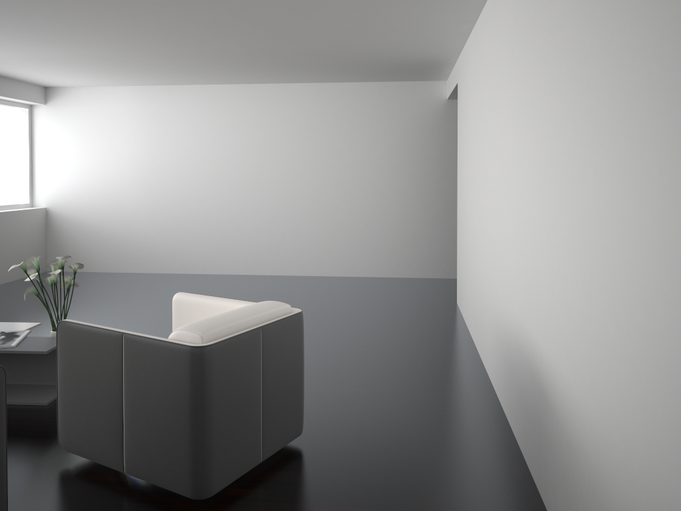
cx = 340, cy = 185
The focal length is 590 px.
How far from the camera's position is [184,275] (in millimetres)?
7634

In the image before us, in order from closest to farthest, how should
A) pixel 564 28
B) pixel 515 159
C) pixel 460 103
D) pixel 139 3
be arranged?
1. pixel 564 28
2. pixel 515 159
3. pixel 139 3
4. pixel 460 103

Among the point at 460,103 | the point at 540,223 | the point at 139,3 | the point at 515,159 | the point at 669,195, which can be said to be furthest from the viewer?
the point at 460,103

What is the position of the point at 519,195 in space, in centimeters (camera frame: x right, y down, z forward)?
(88, 5, 287)

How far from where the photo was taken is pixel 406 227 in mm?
7473

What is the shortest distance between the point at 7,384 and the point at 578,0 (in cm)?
383

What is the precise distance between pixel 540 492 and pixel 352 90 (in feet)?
18.7

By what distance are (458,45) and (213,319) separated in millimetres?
3743

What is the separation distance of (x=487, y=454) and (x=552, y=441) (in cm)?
63

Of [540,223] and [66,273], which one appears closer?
[540,223]

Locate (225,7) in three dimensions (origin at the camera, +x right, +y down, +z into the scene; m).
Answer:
(-0.81, -1.25, 4.11)

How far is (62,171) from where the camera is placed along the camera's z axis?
7.93 m

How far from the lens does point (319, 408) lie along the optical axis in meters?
3.33

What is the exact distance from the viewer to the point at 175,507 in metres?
2.35

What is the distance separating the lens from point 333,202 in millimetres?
7562

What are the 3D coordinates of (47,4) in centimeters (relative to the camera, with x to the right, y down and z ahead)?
(-203, -125, 405)

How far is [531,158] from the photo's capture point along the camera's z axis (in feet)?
8.56

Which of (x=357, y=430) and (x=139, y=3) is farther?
(x=139, y=3)

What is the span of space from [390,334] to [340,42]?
2568 millimetres

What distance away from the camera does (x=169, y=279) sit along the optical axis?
24.3 feet

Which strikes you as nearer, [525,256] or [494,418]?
[525,256]

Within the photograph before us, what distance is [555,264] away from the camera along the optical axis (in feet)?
7.23

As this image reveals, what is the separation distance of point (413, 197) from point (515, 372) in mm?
4568
